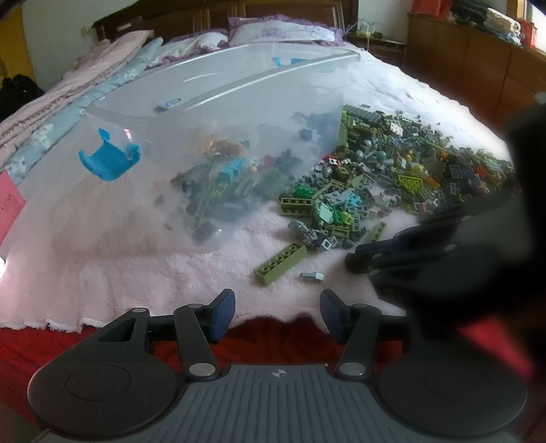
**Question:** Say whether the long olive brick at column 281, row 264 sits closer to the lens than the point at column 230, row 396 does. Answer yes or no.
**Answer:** no

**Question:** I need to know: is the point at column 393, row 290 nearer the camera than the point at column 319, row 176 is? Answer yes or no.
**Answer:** yes

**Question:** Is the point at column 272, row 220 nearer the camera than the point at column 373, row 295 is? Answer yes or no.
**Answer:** no

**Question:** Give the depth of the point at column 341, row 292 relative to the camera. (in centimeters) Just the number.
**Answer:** 20.4

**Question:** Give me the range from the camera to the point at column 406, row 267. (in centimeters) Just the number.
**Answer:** 13.5

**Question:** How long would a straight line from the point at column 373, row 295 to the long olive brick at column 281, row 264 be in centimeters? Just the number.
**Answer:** 8.4

